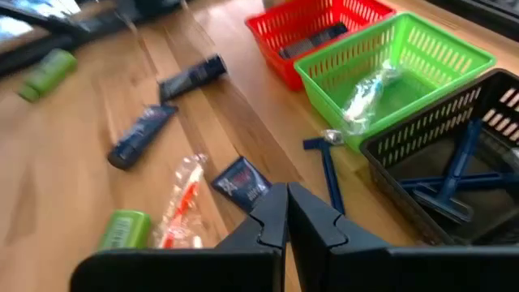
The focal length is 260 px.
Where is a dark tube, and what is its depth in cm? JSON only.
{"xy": [125, 153], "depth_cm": 28.6}
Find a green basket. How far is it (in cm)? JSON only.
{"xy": [440, 61], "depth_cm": 27.6}
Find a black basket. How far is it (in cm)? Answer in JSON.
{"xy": [408, 152], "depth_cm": 24.8}
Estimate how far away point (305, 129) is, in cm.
29.5
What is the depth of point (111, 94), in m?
0.387
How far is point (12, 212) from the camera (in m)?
0.291
